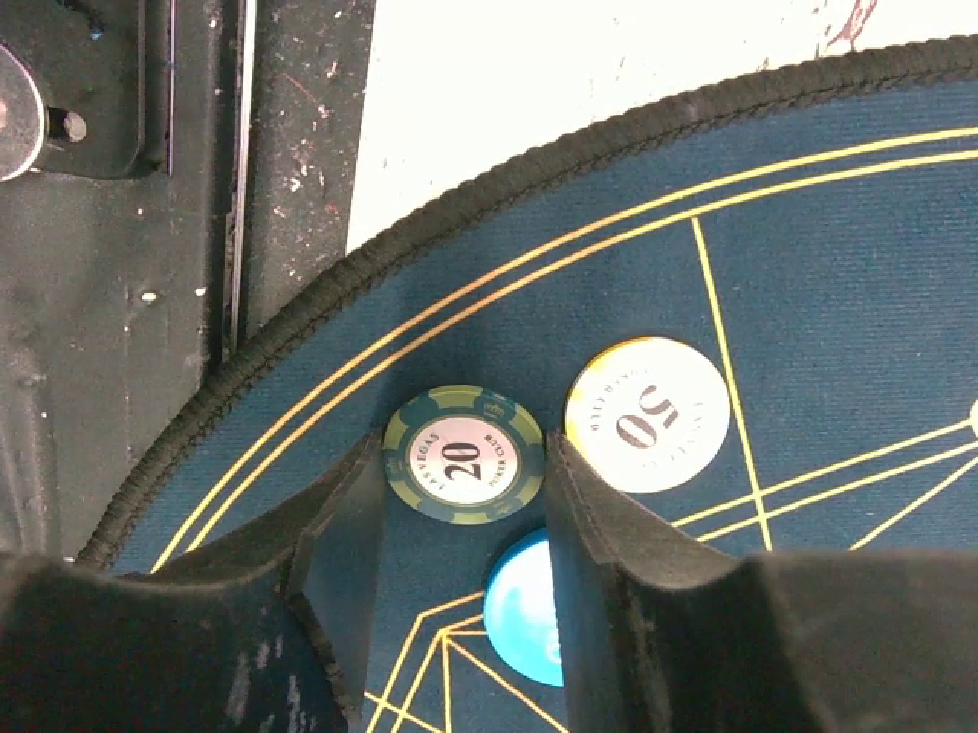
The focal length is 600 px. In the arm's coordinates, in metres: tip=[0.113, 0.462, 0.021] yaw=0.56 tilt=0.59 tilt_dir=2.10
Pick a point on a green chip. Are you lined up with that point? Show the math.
Green chip: at (463, 449)
Where the gripper would land: (470, 449)
Gap right in the picture ≈ -0.002 m
Gap up in the picture ≈ 0.001 m
Picture right, in the arm's axes = (cos(yaw), sin(yaw)) = (cos(0.56), sin(0.56)) = (0.847, 0.531)
Picture up, in the arm's axes = (-sin(yaw), cos(yaw)) = (-0.531, 0.847)
Move = gap right × picture right + gap up × picture up = -0.002 × (0.847, 0.531) + 0.001 × (-0.531, 0.847) = (-0.002, 0.000) m
Target = tip + move = (0.113, 0.462) + (-0.002, 0.000) = (0.111, 0.462) m
Distance to move = √((-0.002)² + 0.000²) = 0.002 m
Lined up (within 0.02 m)? 0.002 < 0.02, so yes
